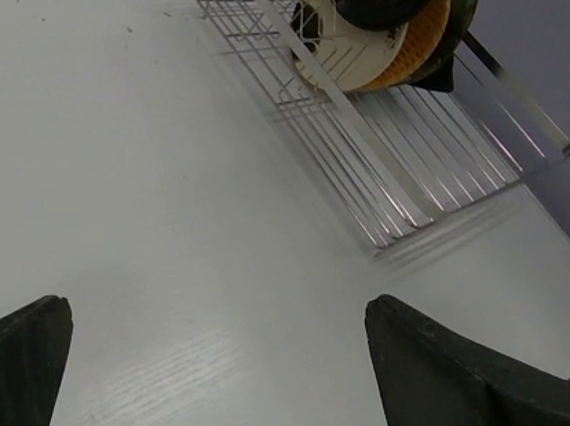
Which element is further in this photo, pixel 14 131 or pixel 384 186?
pixel 384 186

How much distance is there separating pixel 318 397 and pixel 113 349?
0.17 m

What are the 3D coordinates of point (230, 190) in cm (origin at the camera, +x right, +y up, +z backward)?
(-5.3, 2.2, -52.2)

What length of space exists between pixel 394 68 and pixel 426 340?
0.57 m

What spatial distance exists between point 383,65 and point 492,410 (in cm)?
58.4

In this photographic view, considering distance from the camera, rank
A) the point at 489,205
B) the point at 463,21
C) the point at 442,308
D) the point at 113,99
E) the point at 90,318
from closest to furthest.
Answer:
1. the point at 90,318
2. the point at 113,99
3. the point at 442,308
4. the point at 463,21
5. the point at 489,205

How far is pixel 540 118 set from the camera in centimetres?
69.9

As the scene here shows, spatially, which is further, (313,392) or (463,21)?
(463,21)

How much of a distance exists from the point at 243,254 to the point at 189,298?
0.07 m

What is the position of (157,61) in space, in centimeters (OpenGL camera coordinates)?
(-13.7, 16.3, -57.7)

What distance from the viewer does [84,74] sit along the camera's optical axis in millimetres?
518

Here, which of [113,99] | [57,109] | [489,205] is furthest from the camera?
[489,205]

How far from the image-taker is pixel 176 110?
549mm

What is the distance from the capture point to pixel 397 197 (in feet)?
2.09

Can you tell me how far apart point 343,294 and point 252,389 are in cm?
14.2

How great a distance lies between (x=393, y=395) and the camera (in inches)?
4.92

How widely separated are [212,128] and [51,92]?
160mm

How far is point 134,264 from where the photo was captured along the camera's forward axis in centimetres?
42.6

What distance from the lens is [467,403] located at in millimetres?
85

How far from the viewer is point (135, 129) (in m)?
0.51

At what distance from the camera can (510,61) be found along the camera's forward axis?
0.83 m

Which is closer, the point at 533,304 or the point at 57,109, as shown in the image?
the point at 57,109

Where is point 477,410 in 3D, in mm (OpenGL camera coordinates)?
(29, -30, -82)
